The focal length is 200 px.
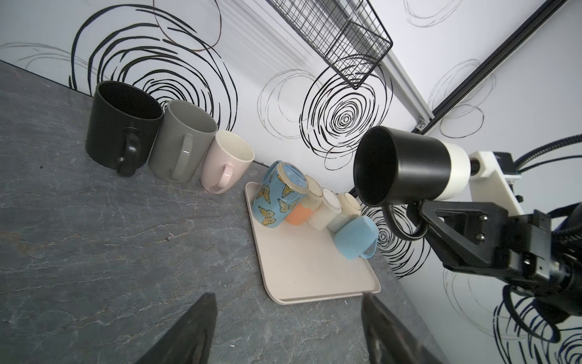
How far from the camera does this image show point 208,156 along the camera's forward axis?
0.37 m

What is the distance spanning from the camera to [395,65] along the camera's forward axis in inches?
21.64

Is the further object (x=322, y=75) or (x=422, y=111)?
(x=422, y=111)

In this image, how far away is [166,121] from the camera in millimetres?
312

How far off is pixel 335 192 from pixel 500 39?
69.3 centimetres

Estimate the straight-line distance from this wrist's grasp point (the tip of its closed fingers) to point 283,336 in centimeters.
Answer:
26.8

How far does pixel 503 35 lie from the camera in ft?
2.05

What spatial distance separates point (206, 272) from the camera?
0.30 metres

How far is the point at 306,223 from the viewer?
0.55 m

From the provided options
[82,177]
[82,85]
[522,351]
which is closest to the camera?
[82,177]

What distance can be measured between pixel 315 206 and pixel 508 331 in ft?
1.90

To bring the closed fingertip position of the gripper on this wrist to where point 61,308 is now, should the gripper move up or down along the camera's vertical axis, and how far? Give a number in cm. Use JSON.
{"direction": "down", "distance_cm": 5.7}

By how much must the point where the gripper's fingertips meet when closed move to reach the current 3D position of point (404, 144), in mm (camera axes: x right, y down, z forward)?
(120, -91, 115)

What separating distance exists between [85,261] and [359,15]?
0.60 metres

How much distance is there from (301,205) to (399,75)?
1.481 ft

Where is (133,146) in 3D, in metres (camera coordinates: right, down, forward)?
(-0.209, -0.049, 0.273)

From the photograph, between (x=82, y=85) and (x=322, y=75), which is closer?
(x=82, y=85)

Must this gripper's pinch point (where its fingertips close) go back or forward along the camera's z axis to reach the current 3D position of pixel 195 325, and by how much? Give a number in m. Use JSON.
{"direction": "back", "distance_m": 0.021}

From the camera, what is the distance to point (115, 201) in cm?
28.6

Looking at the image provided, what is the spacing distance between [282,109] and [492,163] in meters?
0.46

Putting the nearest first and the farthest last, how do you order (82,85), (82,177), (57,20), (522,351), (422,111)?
1. (82,177)
2. (57,20)
3. (82,85)
4. (522,351)
5. (422,111)

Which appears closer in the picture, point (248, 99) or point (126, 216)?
point (126, 216)

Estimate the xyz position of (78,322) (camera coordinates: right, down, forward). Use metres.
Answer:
(-0.200, 0.121, 0.193)

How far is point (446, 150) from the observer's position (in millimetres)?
223

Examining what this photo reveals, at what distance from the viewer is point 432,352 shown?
0.52 metres

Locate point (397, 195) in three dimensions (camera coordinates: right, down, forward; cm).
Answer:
(11.4, 1.0, 21.4)

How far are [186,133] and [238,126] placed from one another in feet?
0.88
